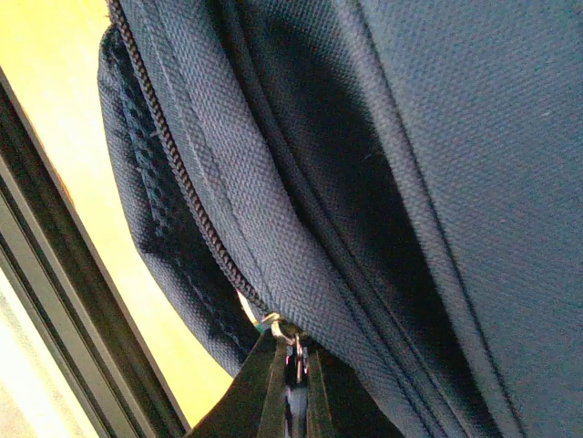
### What's the depth of point (x=22, y=72) in this frame? Write numbers in words.
twenty-one centimetres

### Where along the depth axis is point (x=97, y=26), counting from the camera? Write numbers in words.
nineteen centimetres

### How far off is point (x=46, y=111) from point (x=19, y=330)? Write numbers in words.
eighteen centimetres

### how far away is point (x=117, y=235) from the camera in this shot
Write numbers in words.
twenty-two centimetres

### Give the depth of point (x=46, y=111) relative to the camera. Write numbers in words.
twenty-one centimetres

### Range to point (x=59, y=159)? Write numbers in words.
twenty-two centimetres

### Estimate the camera's range to point (x=19, y=330). Write numbers in words.
twenty-eight centimetres

